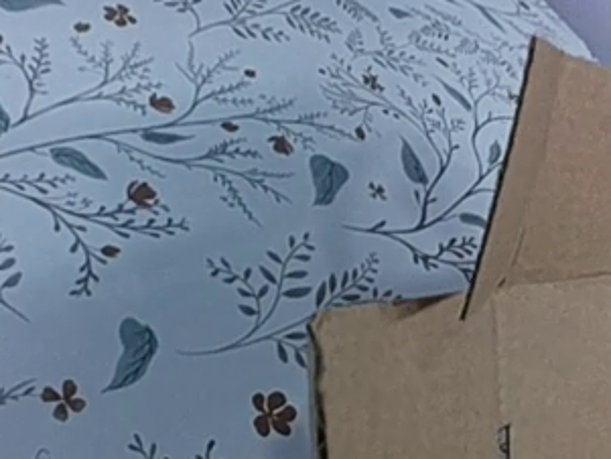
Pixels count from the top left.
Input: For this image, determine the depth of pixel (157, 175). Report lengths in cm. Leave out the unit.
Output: 26.0
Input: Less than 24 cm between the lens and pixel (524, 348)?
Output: yes
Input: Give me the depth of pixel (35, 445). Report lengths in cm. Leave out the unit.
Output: 17.6
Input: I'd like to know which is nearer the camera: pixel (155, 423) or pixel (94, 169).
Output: pixel (155, 423)
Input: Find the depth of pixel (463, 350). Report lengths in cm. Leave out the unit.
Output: 15.3
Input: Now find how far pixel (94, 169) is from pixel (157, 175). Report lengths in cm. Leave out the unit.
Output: 2.5
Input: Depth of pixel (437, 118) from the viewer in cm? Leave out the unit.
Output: 39.0
